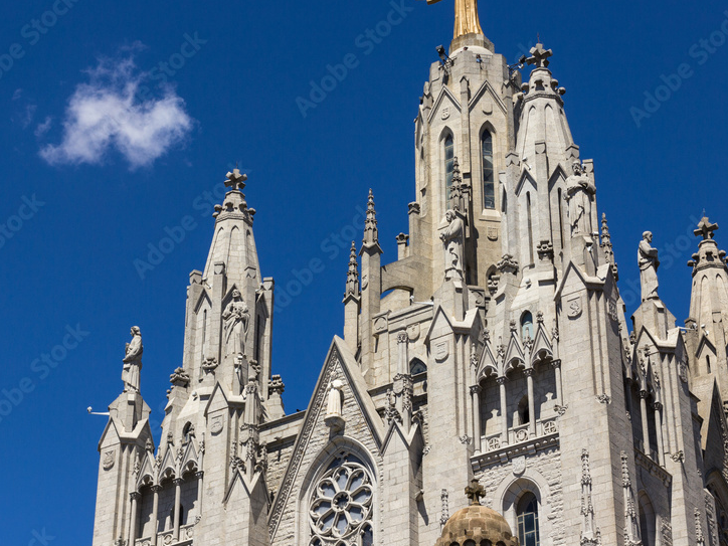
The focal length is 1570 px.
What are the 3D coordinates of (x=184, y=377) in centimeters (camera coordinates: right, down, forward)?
(-558, 325, 4913)

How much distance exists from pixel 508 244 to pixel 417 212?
292 inches

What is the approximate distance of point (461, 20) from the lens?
56.4m

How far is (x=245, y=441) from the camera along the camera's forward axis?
149 ft

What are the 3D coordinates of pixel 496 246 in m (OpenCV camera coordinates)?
(4.26, -0.84, 50.54)

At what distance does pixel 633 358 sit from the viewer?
4166 cm

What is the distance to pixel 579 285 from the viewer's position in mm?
40601

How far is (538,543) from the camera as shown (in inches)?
1529

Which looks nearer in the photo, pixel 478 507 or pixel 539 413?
pixel 478 507

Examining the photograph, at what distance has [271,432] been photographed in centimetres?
4662

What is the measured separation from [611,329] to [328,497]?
9.51m

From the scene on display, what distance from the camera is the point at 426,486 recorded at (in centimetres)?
4105

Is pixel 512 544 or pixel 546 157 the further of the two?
pixel 546 157

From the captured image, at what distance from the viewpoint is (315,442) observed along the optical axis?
44762mm

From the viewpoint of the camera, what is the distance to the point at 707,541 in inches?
1616

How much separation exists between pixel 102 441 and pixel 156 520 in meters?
3.40

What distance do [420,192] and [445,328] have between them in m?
12.0

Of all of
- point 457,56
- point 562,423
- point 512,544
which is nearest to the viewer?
point 512,544

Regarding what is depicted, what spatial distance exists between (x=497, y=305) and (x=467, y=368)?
238 cm

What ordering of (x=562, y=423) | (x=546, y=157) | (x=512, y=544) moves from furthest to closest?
(x=546, y=157) > (x=562, y=423) > (x=512, y=544)

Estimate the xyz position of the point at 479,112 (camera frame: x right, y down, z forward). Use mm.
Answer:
(3933, -5498, 53548)

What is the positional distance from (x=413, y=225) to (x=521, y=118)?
18.9ft

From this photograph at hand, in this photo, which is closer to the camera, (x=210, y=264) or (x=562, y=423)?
(x=562, y=423)
